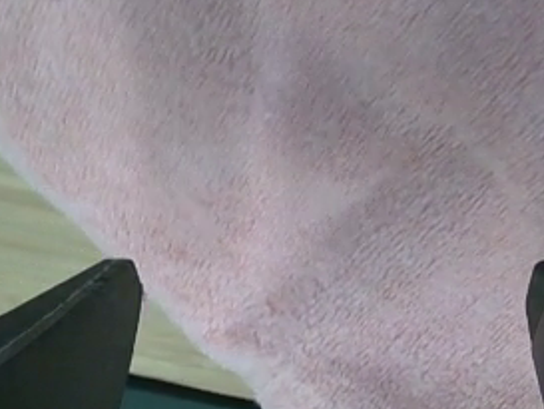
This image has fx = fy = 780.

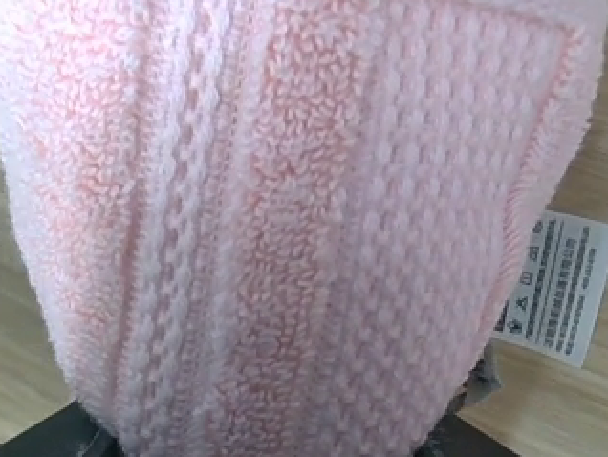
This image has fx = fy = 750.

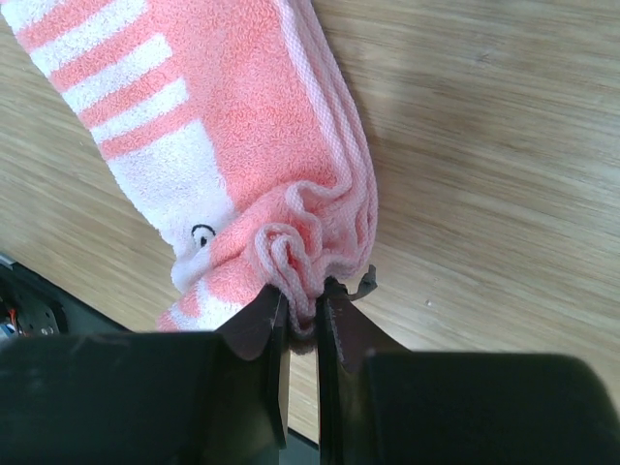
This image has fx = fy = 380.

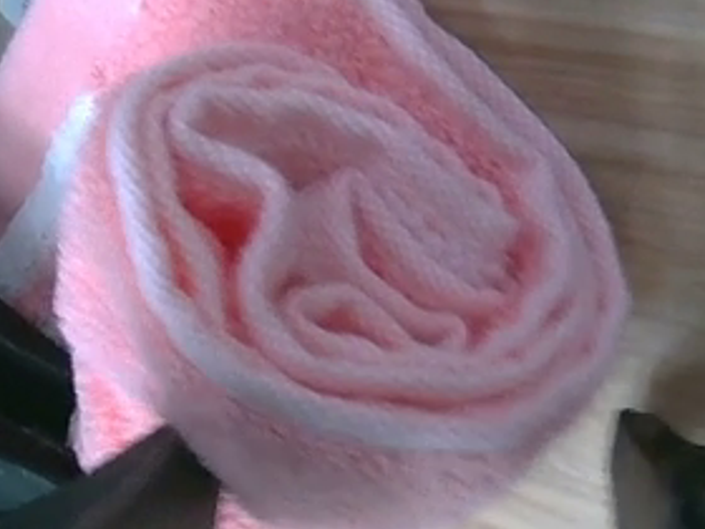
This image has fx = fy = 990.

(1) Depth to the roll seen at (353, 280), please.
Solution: 4.8 inches.
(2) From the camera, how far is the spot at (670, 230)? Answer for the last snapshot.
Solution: 5.1 inches.
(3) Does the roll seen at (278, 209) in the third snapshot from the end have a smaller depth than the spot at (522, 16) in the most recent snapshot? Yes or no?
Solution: Yes.
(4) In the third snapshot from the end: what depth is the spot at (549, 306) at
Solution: 6.1 inches.
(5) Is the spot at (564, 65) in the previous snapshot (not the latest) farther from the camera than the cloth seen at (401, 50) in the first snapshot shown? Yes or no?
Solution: No.
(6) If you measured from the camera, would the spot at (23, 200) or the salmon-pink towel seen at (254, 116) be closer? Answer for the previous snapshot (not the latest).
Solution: The salmon-pink towel seen at (254, 116).
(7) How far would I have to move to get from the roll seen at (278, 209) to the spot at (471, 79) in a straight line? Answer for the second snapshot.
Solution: 1.0 inches.
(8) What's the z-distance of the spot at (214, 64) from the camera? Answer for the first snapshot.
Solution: 7.6 inches.
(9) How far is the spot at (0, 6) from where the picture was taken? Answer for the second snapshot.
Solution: 3.4 inches.
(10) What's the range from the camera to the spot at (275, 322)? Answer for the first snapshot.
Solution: 8.8 inches.
